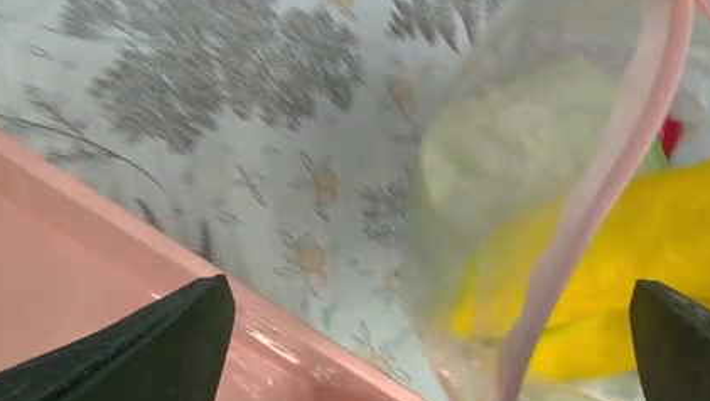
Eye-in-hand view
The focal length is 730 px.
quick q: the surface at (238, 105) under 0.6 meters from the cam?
Yes.

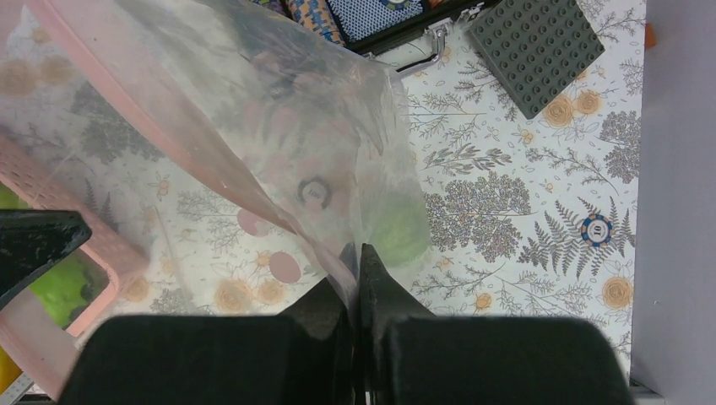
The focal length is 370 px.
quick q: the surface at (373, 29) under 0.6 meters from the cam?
Yes.

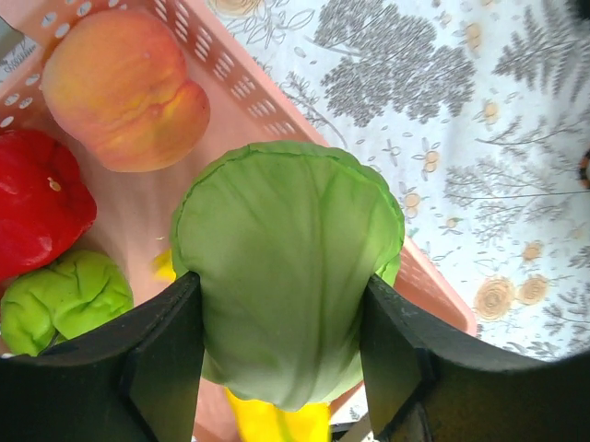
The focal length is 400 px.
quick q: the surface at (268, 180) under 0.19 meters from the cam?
Yes.

